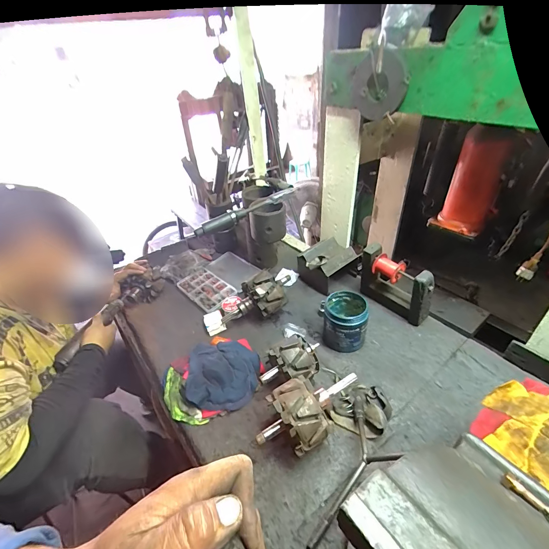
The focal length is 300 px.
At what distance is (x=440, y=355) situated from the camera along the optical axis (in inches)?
25.60

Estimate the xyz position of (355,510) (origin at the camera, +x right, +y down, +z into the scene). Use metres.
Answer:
(0.058, 0.168, 0.216)

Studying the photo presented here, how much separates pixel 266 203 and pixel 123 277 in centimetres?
42.6

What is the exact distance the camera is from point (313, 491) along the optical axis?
46.1cm

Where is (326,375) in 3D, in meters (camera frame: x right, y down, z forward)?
(0.106, 0.208, 0.627)

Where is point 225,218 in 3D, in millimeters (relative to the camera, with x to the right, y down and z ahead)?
(-110, -127, 686)

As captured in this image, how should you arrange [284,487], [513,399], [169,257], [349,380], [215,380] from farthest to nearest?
[169,257]
[215,380]
[349,380]
[284,487]
[513,399]

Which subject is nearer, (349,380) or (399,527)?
(399,527)

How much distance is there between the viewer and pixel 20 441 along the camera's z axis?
46.8 cm

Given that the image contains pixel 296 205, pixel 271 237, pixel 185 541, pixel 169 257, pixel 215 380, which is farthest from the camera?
pixel 296 205

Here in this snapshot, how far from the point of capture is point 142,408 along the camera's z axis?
56.02 inches

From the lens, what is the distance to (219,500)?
0.627ft

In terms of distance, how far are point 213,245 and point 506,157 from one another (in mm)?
831

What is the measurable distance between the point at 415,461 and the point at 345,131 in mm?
855

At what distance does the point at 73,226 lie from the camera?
28.58 inches

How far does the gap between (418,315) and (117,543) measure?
669mm

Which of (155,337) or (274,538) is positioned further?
(155,337)

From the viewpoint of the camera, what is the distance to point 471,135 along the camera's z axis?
28.26 inches

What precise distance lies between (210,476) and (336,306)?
533mm

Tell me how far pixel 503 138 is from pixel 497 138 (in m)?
0.011

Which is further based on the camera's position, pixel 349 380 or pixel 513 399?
pixel 349 380

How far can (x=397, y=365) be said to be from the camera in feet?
2.090

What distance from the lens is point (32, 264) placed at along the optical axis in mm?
673
